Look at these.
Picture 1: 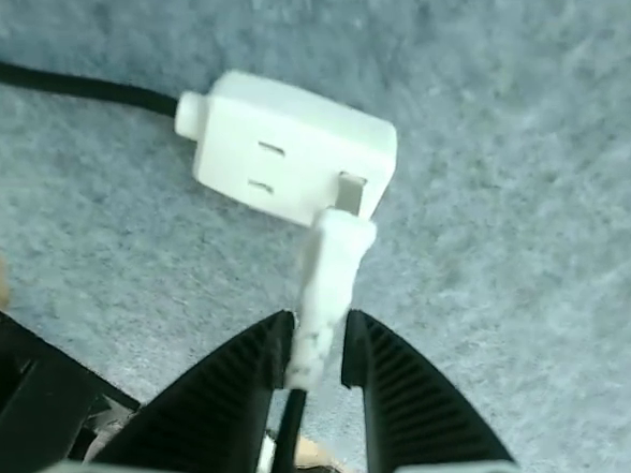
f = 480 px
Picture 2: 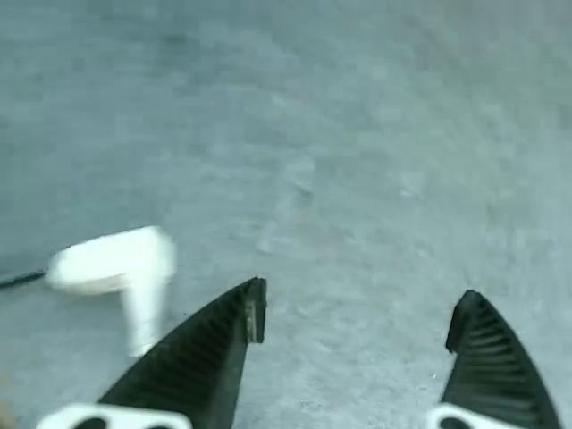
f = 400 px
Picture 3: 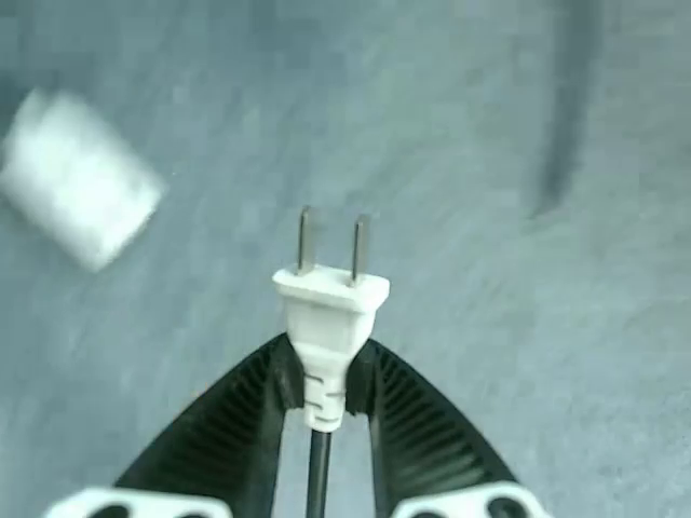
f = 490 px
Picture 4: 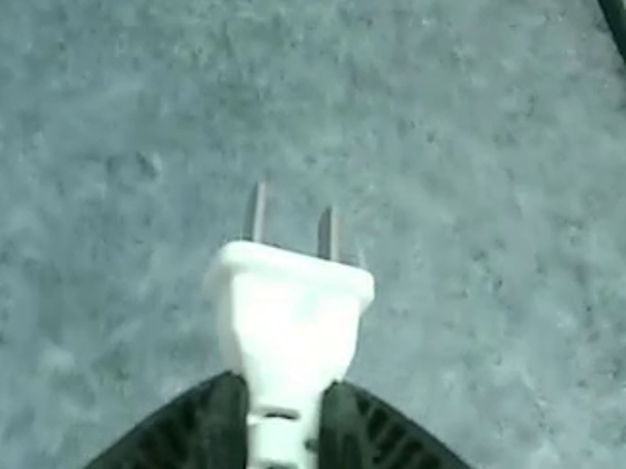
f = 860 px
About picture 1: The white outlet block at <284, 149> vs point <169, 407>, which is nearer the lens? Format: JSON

{"answer": "point <169, 407>"}

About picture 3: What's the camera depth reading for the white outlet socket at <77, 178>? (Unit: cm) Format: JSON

{"answer_cm": 19.9}

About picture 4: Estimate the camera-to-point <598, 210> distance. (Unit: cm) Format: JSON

{"answer_cm": 19.7}

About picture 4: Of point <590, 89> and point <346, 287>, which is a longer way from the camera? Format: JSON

{"answer": "point <590, 89>"}

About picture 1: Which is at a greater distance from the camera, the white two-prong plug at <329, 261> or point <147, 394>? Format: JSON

{"answer": "point <147, 394>"}

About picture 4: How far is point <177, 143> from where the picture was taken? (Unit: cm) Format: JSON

{"answer_cm": 19.3}

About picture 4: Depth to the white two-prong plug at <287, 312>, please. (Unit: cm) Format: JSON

{"answer_cm": 13.3}

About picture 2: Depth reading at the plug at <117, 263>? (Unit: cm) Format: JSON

{"answer_cm": 20.7}

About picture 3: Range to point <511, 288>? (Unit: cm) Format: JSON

{"answer_cm": 24.1}

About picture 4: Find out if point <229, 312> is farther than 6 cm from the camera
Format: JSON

{"answer": true}

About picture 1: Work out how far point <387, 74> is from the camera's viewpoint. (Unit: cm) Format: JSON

{"answer_cm": 12.1}

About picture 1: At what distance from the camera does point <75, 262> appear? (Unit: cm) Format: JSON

{"answer_cm": 17.9}

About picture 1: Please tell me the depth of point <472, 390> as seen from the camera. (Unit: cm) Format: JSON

{"answer_cm": 20.6}

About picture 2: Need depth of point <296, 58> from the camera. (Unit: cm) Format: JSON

{"answer_cm": 19.4}

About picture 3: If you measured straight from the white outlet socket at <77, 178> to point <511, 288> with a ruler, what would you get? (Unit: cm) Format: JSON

{"answer_cm": 20.1}

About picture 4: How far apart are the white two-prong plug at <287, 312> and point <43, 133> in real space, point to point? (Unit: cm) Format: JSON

{"answer_cm": 8.7}

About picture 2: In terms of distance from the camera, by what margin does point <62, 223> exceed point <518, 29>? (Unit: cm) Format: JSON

{"answer_cm": 2.9}

